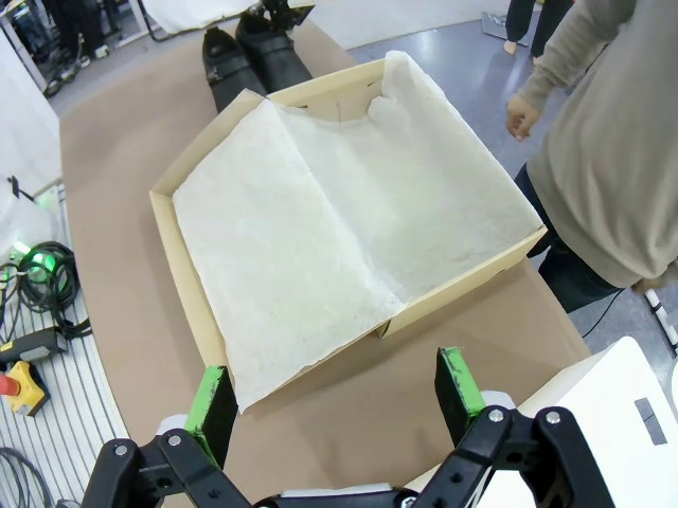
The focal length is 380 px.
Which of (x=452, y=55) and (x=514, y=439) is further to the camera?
(x=452, y=55)

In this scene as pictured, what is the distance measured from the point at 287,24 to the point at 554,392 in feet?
2.219

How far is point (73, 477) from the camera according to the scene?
486 millimetres

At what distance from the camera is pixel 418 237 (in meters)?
0.517

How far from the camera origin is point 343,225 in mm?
390

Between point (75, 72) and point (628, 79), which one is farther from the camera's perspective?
point (75, 72)

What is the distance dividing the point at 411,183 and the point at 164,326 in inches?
15.88

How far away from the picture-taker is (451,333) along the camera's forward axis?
464mm

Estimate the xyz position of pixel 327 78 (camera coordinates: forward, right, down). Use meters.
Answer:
(0.487, -0.016, -0.253)

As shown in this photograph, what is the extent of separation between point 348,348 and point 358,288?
11.9 centimetres

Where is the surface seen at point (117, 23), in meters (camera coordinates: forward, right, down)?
(2.149, -1.687, -1.809)

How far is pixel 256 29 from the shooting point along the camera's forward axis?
57.2 centimetres

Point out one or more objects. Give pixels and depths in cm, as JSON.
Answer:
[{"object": "tan box", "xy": [174, 242], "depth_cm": 48.2}, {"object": "shoes", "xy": [254, 53], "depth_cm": 57.5}]

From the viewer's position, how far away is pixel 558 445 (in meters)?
0.078

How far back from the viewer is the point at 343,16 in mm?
2174

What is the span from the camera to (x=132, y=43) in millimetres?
2168

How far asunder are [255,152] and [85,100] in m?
0.551

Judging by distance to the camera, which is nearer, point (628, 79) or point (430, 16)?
point (628, 79)
